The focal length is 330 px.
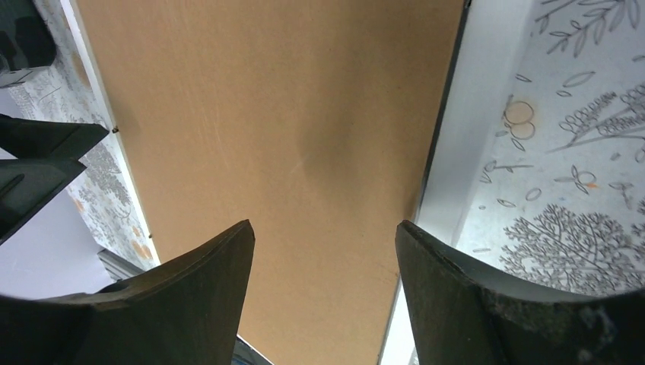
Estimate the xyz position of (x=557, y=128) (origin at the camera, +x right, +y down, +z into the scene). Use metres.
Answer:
(0.091, -0.023, 0.128)

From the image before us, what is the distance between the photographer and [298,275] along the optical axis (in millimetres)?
246

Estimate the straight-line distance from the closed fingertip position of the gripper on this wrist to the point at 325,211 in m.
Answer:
0.048

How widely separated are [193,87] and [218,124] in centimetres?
3.0

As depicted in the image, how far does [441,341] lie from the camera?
9.0cm

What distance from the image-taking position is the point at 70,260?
0.736m

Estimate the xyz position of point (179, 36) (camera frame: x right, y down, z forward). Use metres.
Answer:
(-0.093, -0.095, 0.207)

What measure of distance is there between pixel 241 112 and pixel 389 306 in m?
0.150

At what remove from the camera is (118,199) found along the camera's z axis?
498 millimetres

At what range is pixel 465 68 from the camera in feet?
0.408

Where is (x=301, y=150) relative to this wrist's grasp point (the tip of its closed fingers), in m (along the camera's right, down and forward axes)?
(-0.013, -0.039, 0.038)

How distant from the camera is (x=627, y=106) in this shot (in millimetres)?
113

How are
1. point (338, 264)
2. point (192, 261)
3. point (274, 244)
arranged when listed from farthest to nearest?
1. point (274, 244)
2. point (338, 264)
3. point (192, 261)

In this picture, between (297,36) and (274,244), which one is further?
(274,244)

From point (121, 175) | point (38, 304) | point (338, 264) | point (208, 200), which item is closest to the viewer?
point (38, 304)

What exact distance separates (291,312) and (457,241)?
162 mm

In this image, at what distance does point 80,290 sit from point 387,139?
90.1cm

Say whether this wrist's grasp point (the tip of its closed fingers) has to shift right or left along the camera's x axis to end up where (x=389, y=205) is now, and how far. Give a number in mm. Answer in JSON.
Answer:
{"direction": "right", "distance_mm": 34}

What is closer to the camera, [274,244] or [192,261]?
[192,261]

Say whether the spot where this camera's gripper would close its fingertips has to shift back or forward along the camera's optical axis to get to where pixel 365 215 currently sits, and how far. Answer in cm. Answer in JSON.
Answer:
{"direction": "forward", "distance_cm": 3.1}

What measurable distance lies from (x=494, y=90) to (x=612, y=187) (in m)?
0.059

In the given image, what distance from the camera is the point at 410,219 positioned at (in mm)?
165

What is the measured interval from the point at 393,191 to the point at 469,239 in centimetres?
5.1

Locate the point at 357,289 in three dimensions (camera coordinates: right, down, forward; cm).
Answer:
(2.0, 6.6, 21.2)

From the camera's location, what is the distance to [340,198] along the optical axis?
18.6 centimetres

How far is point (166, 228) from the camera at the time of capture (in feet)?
1.190

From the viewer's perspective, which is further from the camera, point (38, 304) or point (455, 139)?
point (455, 139)
